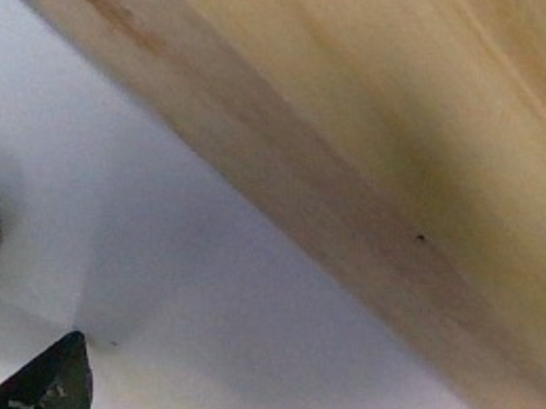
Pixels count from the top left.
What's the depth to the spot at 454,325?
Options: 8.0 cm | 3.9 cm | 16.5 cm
8.0 cm
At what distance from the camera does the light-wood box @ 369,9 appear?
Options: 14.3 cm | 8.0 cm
8.0 cm
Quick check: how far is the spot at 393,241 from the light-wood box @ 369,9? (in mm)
23 mm.
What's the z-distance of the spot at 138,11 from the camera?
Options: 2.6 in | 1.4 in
2.6 in
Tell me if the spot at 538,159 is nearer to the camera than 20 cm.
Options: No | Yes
Yes
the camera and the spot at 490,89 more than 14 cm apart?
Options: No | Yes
No
